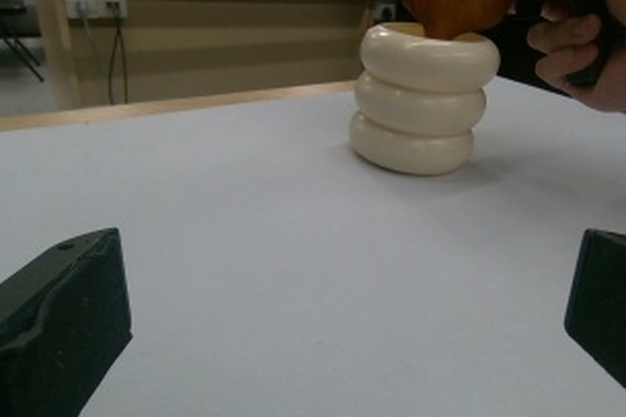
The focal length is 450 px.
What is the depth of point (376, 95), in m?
0.335
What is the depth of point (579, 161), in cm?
41.4
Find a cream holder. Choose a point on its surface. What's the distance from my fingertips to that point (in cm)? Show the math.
Where the fingertips would meet: pixel (339, 244), depth ≈ 11.2 cm
Cream holder: pixel (419, 93), depth ≈ 32.1 cm
Ahead = object depth - fingertip depth = 32.1 - 11.2 = 20.9 cm
Right of the fingertips ≈ 7.6 cm
Down from the fingertips ≈ -10.5 cm
Total distance = √(ahead² + right² + down²) = √(20.9² + 7.6² + (-10.5)²) = 24.6 cm
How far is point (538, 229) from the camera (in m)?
0.303
